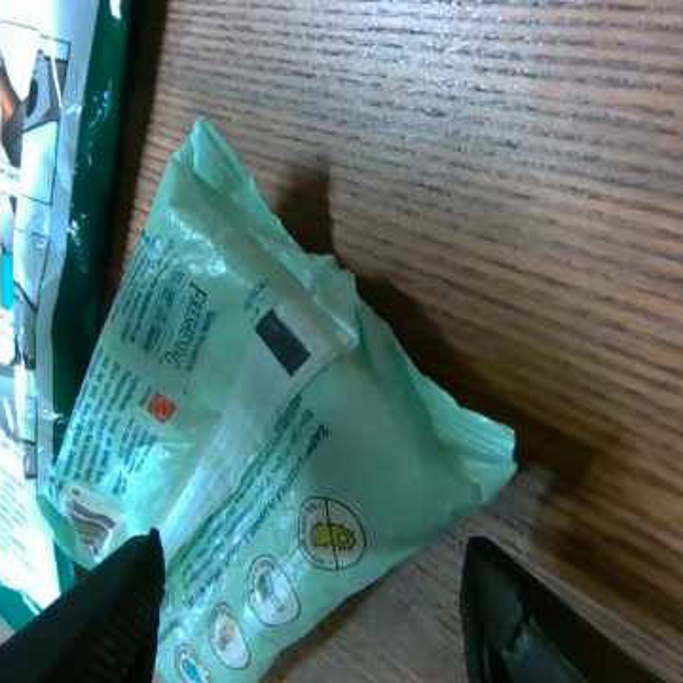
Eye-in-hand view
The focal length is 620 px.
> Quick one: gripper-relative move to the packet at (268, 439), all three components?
left: 0.007 m / up: 0.013 m / forward: 0.015 m
